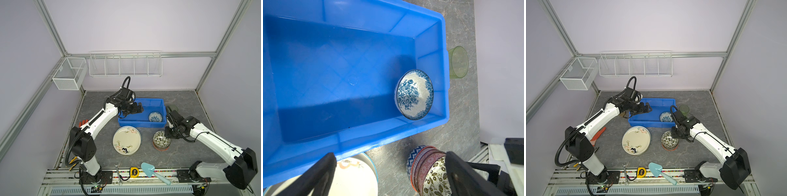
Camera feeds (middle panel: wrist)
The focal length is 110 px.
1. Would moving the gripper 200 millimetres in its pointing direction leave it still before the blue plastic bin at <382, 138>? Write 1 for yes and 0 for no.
0
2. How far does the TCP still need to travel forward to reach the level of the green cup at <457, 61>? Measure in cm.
24.4 centimetres
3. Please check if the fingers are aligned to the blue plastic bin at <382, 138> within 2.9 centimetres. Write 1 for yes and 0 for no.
0
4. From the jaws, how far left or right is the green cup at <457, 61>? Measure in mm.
Right by 193 millimetres
